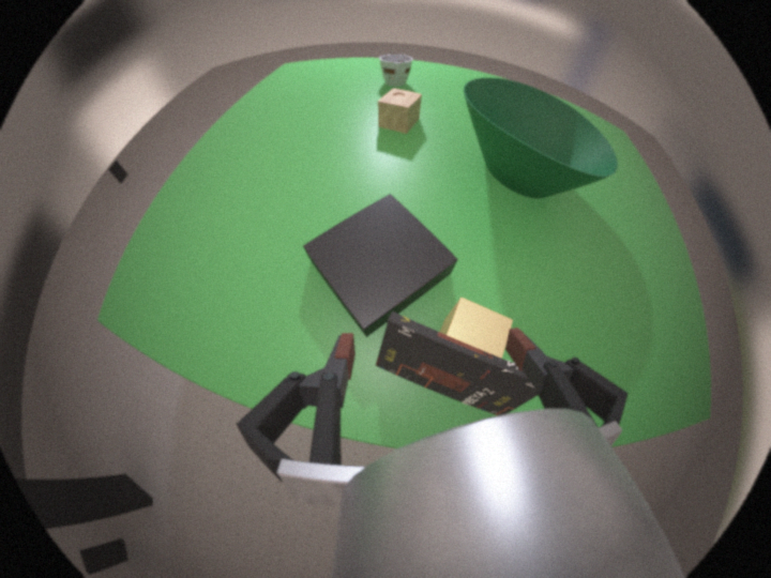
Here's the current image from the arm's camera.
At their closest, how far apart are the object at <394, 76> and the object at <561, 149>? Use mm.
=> approx. 211 millimeters
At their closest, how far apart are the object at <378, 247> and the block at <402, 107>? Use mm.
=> approx. 176 millimeters
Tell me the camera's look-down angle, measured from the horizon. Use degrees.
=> approx. 67°
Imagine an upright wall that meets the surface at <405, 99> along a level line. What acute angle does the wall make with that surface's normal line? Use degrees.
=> approx. 3°
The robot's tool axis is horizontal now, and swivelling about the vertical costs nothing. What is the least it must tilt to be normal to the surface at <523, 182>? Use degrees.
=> approx. 29°
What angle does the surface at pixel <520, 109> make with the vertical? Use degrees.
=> approx. 27°
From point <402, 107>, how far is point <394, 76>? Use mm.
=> approx. 200 millimeters
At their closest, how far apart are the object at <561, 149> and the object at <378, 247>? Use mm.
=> approx. 131 millimeters
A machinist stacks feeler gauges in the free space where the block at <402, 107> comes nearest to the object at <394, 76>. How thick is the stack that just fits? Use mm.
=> approx. 122 millimeters
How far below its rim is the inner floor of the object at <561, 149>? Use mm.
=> approx. 105 millimeters
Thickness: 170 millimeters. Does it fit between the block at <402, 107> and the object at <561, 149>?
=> nope
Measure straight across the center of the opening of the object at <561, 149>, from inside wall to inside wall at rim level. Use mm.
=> approx. 230 millimeters
